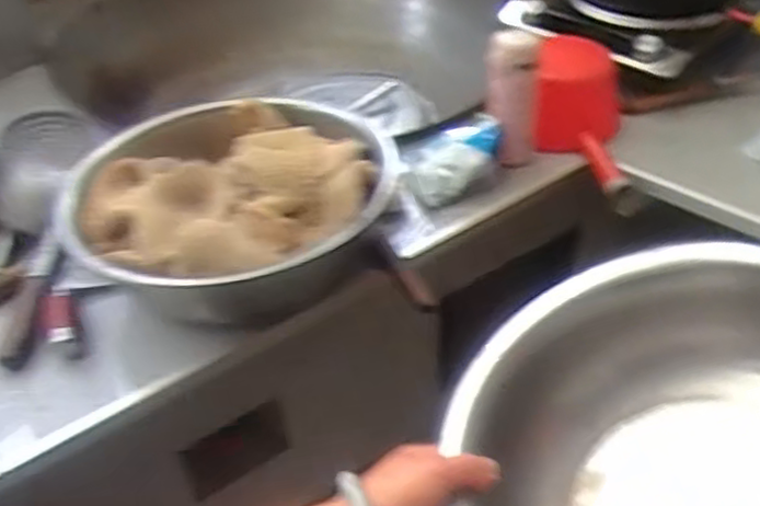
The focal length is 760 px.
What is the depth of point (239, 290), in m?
0.858
